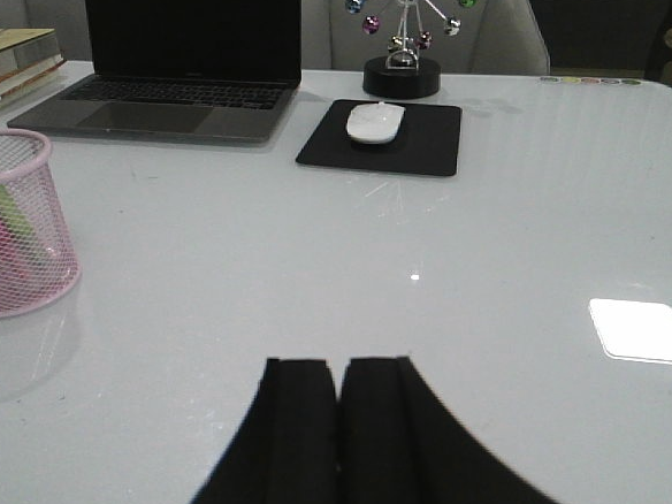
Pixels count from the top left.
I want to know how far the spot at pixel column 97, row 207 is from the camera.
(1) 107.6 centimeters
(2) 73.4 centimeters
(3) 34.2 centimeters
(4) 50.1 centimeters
(4) 50.1 centimeters
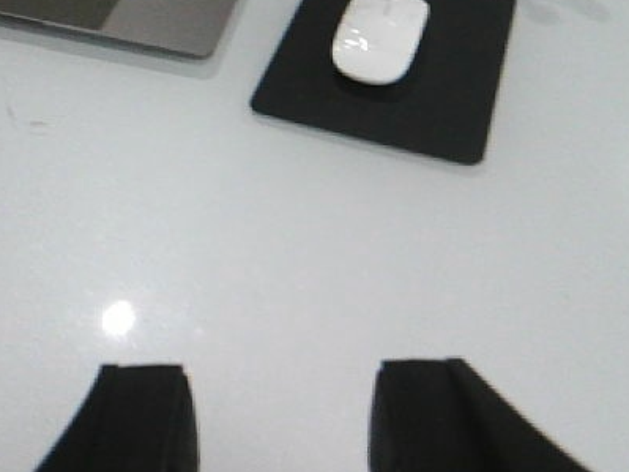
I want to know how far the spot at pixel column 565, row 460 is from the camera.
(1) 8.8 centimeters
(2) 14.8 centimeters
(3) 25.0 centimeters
(1) 8.8 centimeters
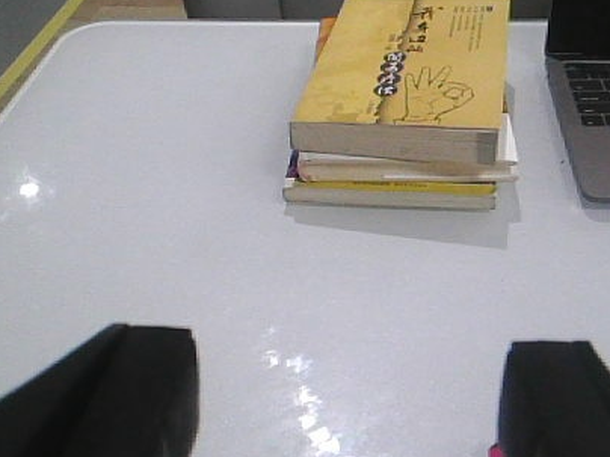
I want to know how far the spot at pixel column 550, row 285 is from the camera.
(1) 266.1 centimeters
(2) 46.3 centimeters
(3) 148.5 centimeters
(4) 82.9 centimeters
(2) 46.3 centimeters
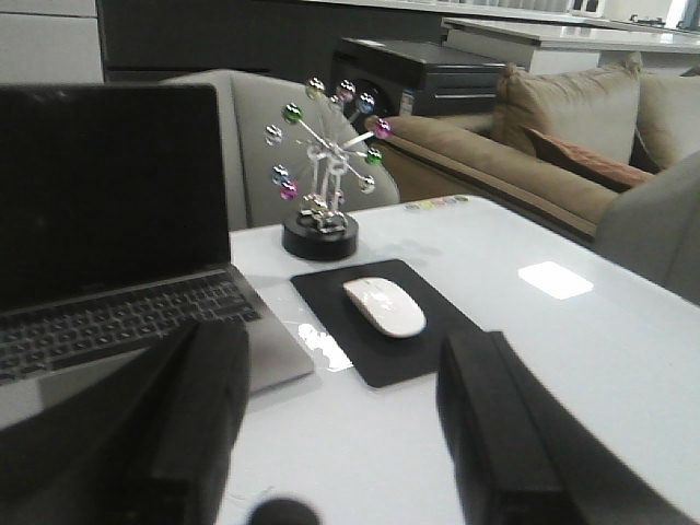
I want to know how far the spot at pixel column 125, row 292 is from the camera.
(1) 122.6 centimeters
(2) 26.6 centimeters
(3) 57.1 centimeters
(3) 57.1 centimeters
